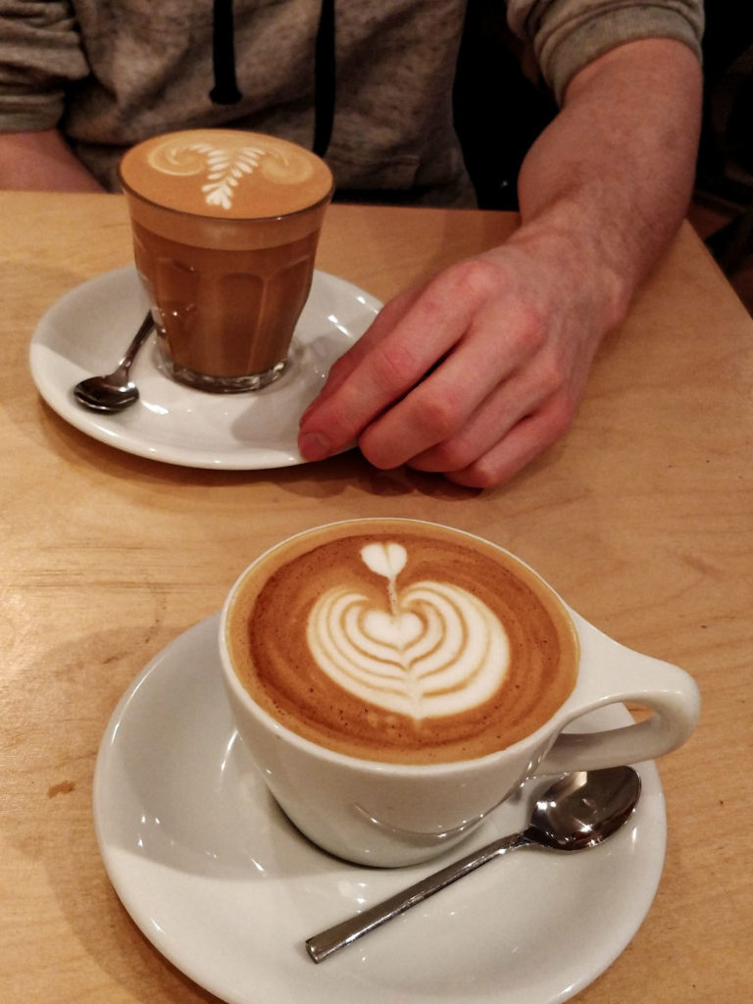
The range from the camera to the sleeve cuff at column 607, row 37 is 70.6 cm.
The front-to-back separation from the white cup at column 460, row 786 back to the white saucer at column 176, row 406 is 19.3 cm.
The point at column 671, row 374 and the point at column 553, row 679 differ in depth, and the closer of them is the point at column 553, row 679.
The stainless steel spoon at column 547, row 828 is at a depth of 35.9 cm.
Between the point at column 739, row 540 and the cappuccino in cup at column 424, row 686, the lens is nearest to the cappuccino in cup at column 424, row 686.
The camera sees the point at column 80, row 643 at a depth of 40.8 cm.
